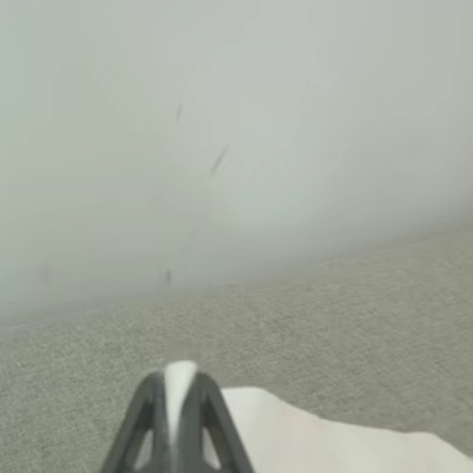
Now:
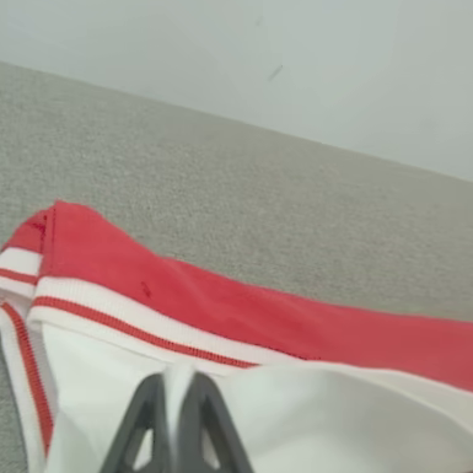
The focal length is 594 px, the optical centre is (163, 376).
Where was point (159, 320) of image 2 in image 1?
out of view
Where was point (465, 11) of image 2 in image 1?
[427, 34]
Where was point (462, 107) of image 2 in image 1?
[442, 140]
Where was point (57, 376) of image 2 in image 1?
out of view
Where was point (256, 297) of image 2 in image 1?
out of view
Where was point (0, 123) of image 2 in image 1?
out of view
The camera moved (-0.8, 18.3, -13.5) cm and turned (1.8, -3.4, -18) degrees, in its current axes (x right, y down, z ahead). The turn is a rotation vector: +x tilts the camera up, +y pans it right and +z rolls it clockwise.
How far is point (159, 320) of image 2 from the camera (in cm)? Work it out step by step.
In image 1: out of view, so can't triangulate
Depth by eye ~ 18.7 cm
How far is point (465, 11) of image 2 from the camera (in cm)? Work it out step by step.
In image 1: (427, 34)
Lens distortion: too large to triangulate
Depth by eye ~ 53.0 cm
